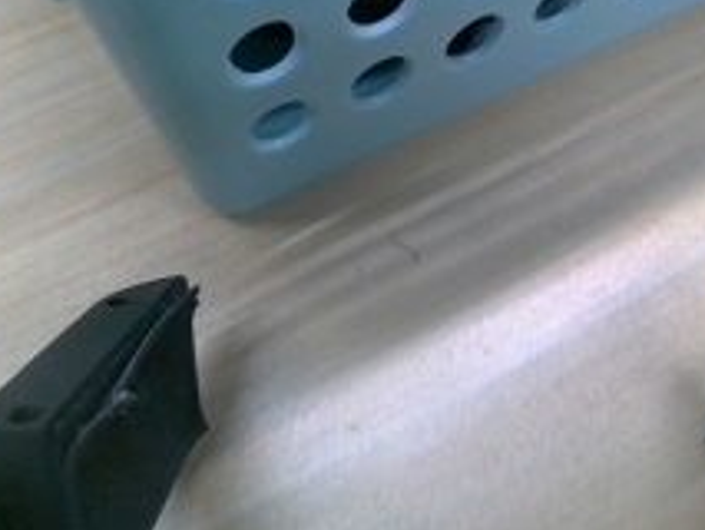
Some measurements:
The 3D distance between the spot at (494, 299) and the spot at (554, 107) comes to 4 centimeters.
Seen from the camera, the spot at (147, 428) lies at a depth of 8 centimeters.
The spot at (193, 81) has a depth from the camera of 8 centimeters.
